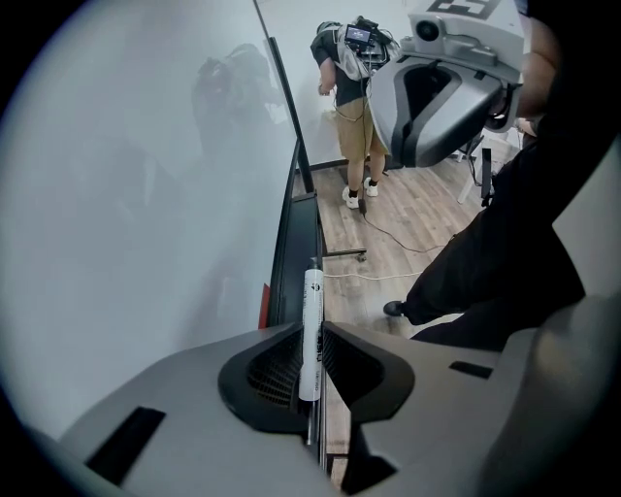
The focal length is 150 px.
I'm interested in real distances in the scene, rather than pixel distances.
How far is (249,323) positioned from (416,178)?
1.96 metres

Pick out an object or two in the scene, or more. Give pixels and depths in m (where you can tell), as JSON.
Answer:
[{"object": "whiteboard marker", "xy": [312, 296], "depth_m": 0.111}, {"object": "cable", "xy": [388, 233]}]

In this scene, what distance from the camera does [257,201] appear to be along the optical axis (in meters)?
0.14

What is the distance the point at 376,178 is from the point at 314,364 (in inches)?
55.62

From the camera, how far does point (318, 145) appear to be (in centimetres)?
148.0

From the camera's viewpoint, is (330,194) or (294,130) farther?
(330,194)

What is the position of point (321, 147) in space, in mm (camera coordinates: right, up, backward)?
(140, 1198, -1496)

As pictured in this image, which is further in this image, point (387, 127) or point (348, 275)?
point (348, 275)

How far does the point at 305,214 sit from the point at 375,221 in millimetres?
1092

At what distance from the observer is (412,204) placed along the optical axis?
115.9 cm

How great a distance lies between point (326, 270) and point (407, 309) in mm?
550

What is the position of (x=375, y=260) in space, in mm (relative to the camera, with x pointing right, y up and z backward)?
(455, -75, -968)

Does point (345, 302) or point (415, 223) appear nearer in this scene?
point (345, 302)

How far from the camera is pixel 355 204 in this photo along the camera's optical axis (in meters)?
1.21

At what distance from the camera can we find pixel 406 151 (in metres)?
0.06

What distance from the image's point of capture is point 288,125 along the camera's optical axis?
30.2cm

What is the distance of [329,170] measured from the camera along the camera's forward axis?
5.323 ft

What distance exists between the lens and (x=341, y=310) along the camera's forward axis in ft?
2.80
